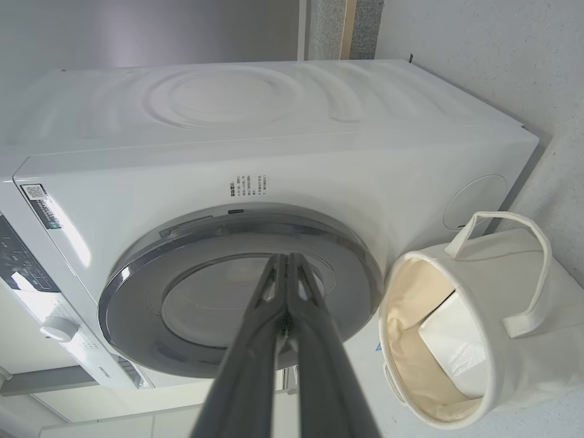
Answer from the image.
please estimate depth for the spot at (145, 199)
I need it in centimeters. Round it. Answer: 38
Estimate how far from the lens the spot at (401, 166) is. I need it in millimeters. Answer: 405
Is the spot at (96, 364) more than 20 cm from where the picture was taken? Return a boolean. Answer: true
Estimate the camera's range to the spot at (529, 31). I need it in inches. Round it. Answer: 19
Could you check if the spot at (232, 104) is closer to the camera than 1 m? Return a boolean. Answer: true
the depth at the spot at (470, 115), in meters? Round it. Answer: 0.48
